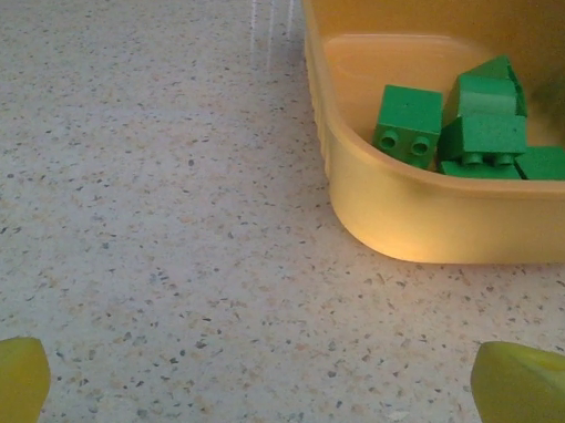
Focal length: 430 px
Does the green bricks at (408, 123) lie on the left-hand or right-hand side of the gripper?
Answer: Should be right.
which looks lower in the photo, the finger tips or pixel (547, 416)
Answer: Pixel (547, 416) is lower in the photo.
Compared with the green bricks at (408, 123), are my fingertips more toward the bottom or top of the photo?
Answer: The fingertips are closer to the bottom edge than the green bricks at (408, 123).
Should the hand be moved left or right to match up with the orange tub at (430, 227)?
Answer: Confirmed: right.
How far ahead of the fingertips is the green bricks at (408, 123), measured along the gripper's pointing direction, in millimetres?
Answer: Estimated 149 millimetres.
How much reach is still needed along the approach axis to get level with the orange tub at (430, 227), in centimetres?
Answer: Approx. 8.1 centimetres.
